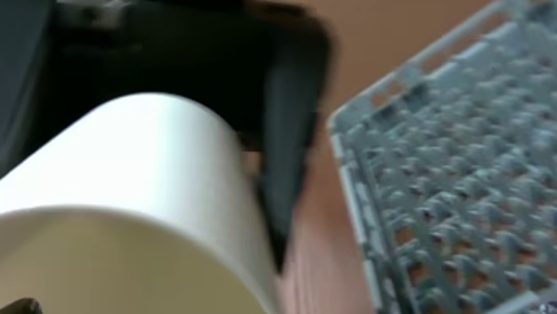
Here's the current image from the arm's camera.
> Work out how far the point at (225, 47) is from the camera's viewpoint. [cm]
17.0 cm
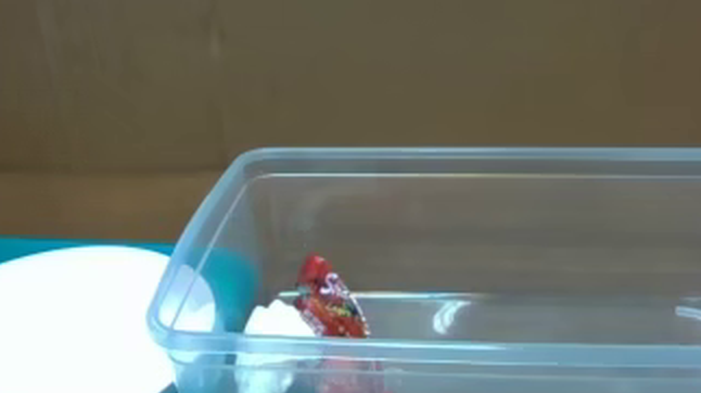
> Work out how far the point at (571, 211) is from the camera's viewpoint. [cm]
41.3 cm
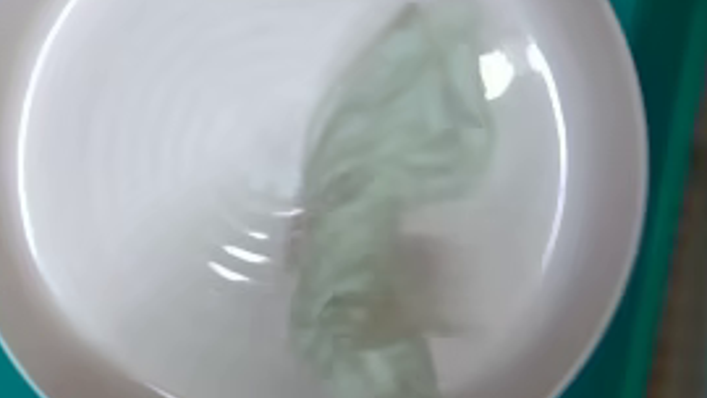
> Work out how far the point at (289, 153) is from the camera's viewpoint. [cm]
24.0 cm
